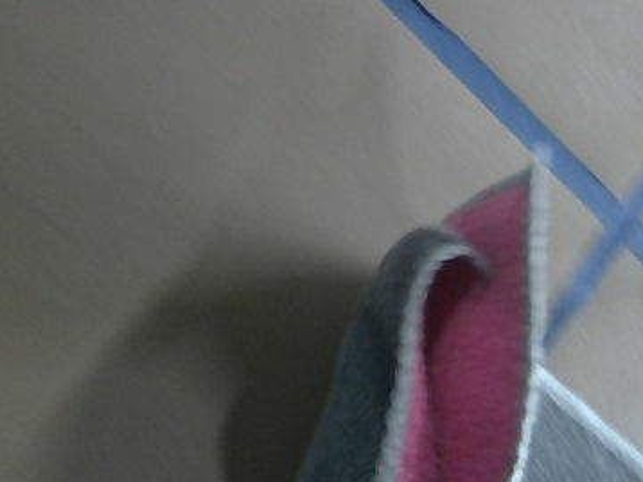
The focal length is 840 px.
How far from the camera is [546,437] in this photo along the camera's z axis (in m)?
0.268

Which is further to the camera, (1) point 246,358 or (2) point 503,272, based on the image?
(1) point 246,358

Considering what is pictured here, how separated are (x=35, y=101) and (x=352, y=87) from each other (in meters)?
0.088

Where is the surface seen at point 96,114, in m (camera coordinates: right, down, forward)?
(-0.059, -0.033, 0.226)

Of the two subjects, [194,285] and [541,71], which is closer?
[194,285]

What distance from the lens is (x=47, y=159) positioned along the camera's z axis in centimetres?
22.2

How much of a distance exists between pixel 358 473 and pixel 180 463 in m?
0.056

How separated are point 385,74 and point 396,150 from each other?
2.3cm

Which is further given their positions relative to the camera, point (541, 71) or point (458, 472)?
point (541, 71)

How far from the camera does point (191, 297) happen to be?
0.232 m

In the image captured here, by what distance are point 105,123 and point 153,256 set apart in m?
0.037

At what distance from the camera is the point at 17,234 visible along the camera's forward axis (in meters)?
0.219

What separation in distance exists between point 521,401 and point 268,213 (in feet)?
0.316

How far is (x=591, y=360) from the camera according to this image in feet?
0.908

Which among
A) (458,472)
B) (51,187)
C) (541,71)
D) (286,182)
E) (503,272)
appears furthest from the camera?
(541,71)

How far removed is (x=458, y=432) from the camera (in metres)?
0.182

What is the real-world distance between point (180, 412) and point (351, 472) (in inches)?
2.08

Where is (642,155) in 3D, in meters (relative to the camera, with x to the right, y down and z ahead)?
(0.111, -0.030, 0.285)

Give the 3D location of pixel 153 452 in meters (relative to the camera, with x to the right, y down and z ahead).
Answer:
(-0.045, 0.057, 0.227)

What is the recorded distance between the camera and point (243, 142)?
239 mm

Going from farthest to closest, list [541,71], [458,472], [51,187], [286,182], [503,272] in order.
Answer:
[541,71], [286,182], [51,187], [503,272], [458,472]

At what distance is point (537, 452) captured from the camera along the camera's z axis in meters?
0.266

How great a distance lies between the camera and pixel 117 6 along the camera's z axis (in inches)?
9.00
